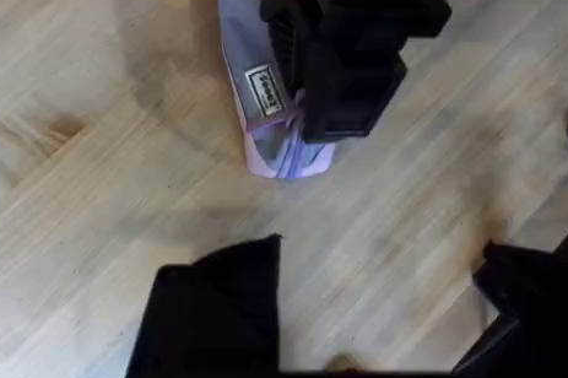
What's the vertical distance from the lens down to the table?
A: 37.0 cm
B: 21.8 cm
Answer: A
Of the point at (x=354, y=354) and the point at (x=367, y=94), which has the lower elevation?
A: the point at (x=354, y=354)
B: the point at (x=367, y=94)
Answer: A
